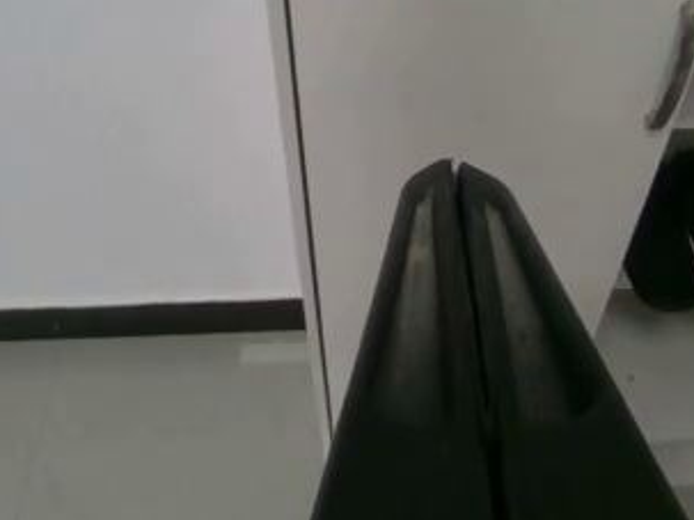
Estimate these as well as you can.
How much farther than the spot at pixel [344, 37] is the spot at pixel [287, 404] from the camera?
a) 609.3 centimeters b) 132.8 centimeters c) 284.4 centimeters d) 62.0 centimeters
d)

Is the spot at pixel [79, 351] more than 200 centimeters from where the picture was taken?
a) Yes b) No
b)

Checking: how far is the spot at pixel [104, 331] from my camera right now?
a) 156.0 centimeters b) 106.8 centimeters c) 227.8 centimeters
b)

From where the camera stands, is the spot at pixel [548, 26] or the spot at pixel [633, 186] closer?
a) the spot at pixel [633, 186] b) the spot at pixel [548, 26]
b)

